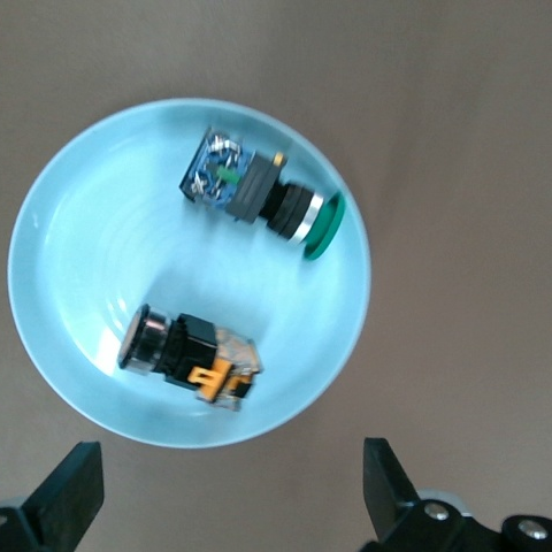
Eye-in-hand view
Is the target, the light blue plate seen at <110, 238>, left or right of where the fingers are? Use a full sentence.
The side of the gripper that the light blue plate seen at <110, 238> is on is the left.
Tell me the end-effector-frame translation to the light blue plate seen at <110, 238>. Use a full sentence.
In the end effector's own frame, reaching the light blue plate seen at <110, 238> takes a move of 7.1 centimeters left, 7.8 centimeters up and 8.0 centimeters forward.
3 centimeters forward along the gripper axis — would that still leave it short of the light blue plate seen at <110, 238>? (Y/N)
Y
